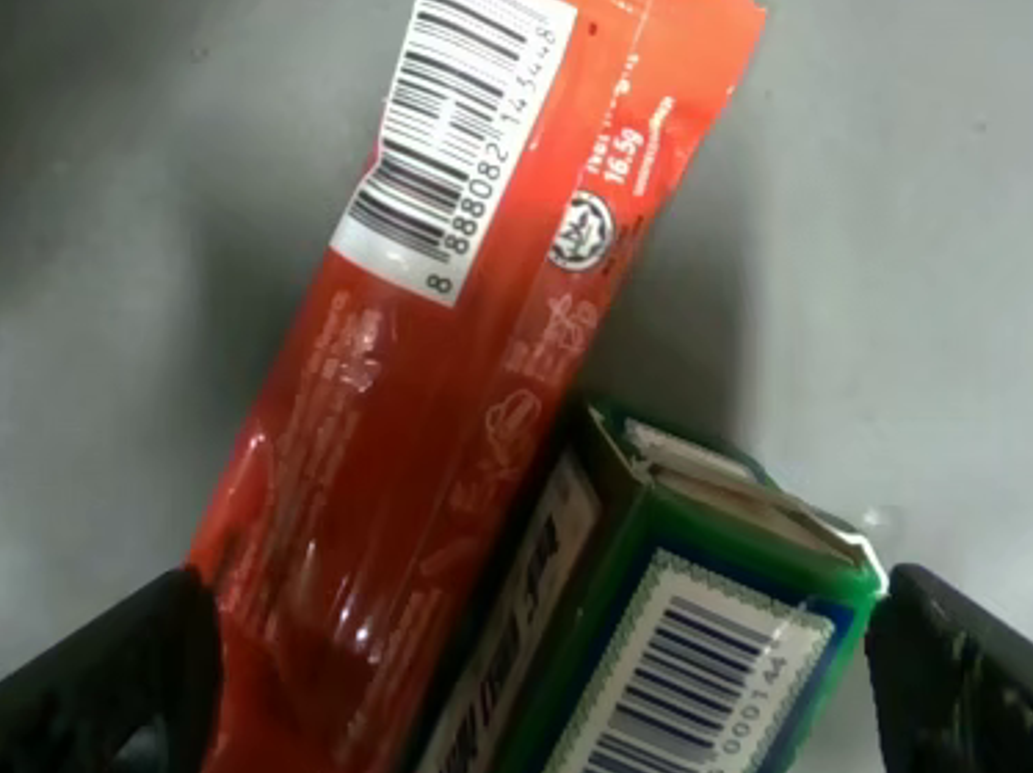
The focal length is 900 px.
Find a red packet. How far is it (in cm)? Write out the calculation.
Position in the image: (578, 48)
Endpoints: (304, 301), (549, 423)
Span in pixels = √((549 - 304)² + (423 - 301)²) = 274 px
Real span ≈ 2.9 cm
Distance = focal length · real span / span in pixels = 900 · 2.9 / 274 = 9.5 cm
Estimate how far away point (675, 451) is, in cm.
9.4
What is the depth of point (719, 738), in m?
0.078
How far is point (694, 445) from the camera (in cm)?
10.0
